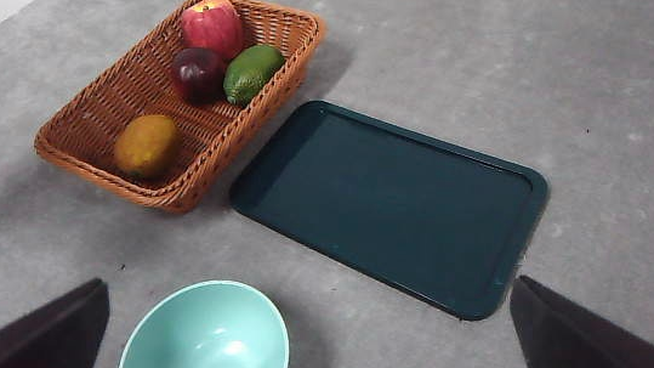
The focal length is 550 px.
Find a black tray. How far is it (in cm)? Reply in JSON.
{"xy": [392, 204], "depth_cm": 50.4}
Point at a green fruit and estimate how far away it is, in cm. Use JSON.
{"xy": [252, 71], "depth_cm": 57.4}
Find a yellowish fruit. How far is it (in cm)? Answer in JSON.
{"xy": [147, 146], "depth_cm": 53.0}
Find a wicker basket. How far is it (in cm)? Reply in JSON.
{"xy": [106, 112], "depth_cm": 59.7}
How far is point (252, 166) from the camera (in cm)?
55.9
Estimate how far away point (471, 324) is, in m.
0.43
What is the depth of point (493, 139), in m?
0.54
